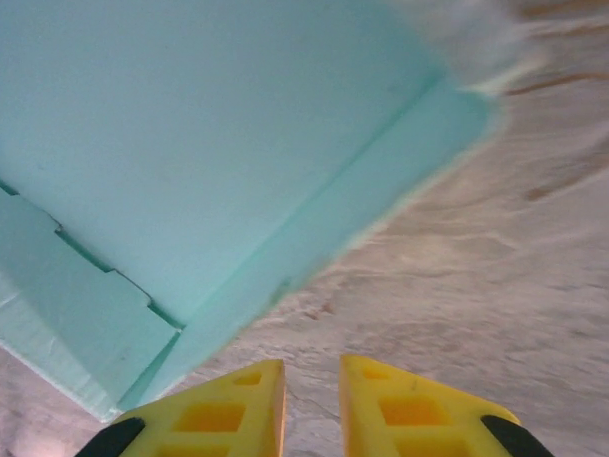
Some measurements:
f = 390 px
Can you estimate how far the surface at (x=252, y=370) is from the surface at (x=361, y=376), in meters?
0.023m.
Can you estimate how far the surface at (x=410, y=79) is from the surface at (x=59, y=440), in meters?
0.445m.
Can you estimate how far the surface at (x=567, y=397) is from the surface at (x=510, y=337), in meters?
0.026m.
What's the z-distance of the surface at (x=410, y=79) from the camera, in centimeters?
7.6cm.
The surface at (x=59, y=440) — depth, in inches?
14.3in.
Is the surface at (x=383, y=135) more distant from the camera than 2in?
Yes.
